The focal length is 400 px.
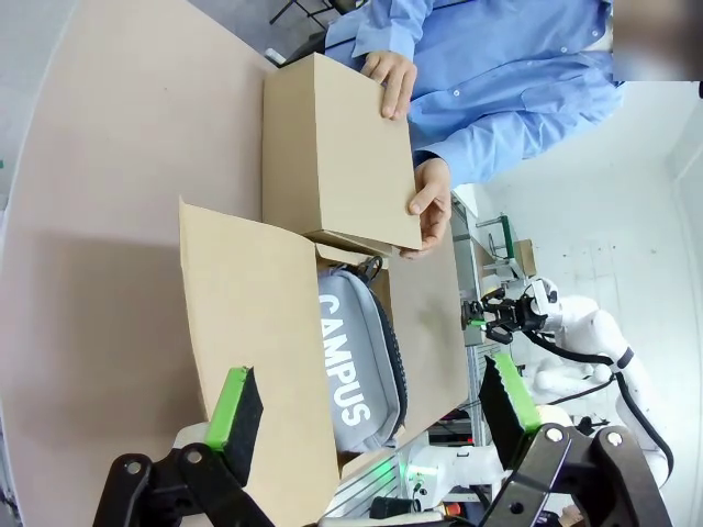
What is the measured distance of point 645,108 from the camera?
6.676 feet

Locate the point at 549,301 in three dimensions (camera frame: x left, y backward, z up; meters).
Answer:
(-0.456, -0.837, -0.074)

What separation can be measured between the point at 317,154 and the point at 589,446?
393 millimetres

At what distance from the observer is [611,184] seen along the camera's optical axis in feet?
9.193

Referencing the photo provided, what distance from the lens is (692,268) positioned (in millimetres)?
2303

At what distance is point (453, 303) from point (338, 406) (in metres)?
0.808

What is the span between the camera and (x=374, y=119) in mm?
584

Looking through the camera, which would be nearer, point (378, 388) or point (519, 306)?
point (378, 388)

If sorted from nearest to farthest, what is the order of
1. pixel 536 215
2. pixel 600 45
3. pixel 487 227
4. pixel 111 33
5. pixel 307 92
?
pixel 111 33 → pixel 307 92 → pixel 600 45 → pixel 487 227 → pixel 536 215

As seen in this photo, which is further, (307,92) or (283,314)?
(307,92)

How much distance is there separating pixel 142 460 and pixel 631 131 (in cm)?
322.7

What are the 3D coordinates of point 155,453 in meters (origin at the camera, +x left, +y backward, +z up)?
(0.164, -0.281, -0.155)

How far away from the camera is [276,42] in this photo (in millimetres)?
1904

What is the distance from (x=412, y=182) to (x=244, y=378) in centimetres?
55.7

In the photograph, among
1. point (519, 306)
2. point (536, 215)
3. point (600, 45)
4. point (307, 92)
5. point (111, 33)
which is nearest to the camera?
point (111, 33)

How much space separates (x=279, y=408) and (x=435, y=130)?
26.73 inches

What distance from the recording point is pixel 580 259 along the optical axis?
9.556 feet

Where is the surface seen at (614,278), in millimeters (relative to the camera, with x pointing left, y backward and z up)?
(-2113, -2717, -72)

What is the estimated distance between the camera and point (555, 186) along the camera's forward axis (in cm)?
310.8

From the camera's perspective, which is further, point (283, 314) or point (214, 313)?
point (283, 314)

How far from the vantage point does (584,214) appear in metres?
2.929

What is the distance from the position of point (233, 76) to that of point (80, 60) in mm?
212

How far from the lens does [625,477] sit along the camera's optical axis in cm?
6.8
